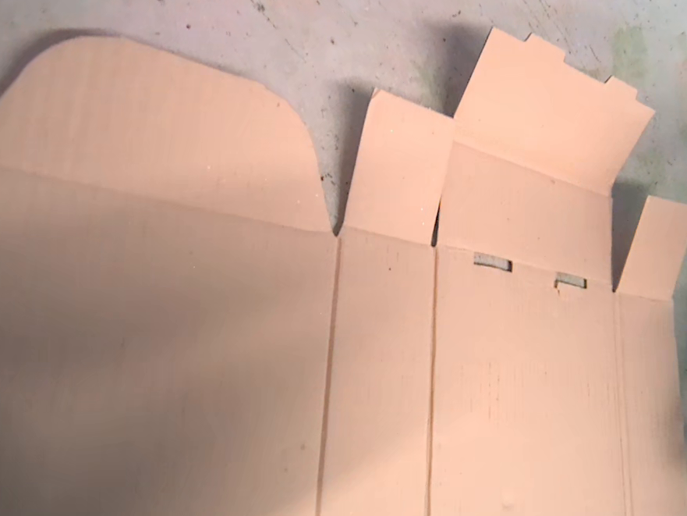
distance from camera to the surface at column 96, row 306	153 mm
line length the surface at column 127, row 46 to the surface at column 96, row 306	72 mm
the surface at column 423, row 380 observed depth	186 mm
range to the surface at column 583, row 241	231 mm
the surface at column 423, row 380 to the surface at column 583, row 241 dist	106 mm
